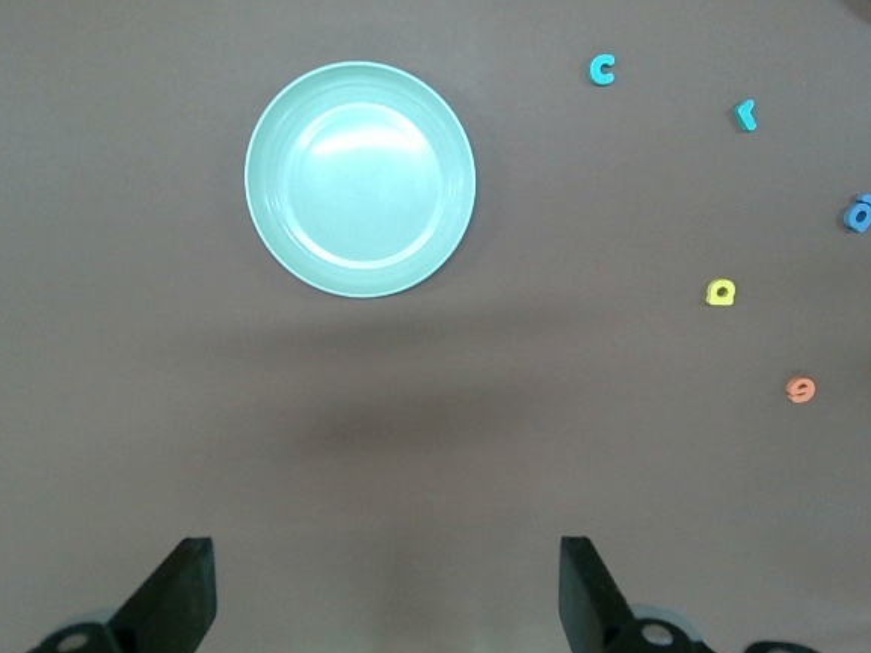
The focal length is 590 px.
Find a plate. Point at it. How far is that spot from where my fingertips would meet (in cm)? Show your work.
Where the fingertips would meet: at (389, 550), depth ≈ 16.4 cm
Plate: at (358, 171), depth ≈ 51.5 cm
Forward = object depth - fingertip depth = 51.5 - 16.4 = 35.1 cm
Right of the fingertips ≈ -4.9 cm
Down from the fingertips ≈ -20.2 cm
Straight-line distance = √(forward² + right² + down²) = √(35.1² + (-4.9)² + (-20.2)²) = 40.8 cm
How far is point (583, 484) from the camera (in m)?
0.600
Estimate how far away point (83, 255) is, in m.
0.524
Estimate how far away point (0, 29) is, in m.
0.479
